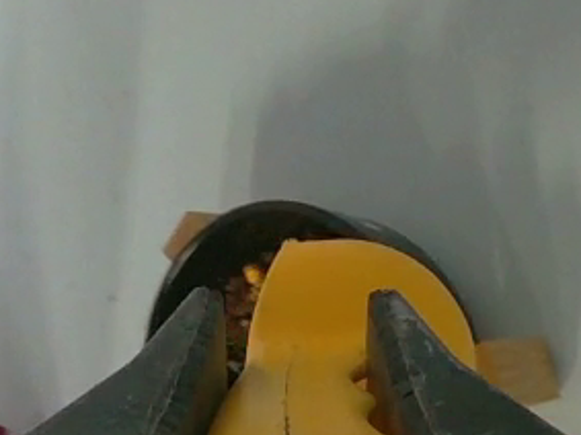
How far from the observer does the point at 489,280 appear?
0.990ft

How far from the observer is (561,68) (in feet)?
0.955

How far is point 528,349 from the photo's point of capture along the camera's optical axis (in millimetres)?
271

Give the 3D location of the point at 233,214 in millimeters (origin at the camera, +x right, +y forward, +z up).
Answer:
(-20, 309, 1)

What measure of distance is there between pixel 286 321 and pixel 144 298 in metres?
0.284

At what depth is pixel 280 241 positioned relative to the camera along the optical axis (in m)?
0.315

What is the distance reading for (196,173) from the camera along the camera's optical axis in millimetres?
401

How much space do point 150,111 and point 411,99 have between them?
0.148m

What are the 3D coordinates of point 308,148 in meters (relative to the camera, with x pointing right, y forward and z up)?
(0.007, 0.359, 0.028)

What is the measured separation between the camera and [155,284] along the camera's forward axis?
0.413 metres

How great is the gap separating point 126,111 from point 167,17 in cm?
5.1

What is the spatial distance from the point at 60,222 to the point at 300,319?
1.138ft

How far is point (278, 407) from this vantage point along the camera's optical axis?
10.6cm

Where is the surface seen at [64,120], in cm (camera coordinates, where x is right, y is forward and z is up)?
(-12.1, 47.2, 5.2)

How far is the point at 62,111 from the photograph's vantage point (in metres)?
0.473

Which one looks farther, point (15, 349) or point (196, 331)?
point (15, 349)

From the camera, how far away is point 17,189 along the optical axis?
1.628 feet

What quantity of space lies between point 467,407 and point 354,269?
0.062 metres

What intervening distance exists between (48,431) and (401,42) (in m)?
0.267
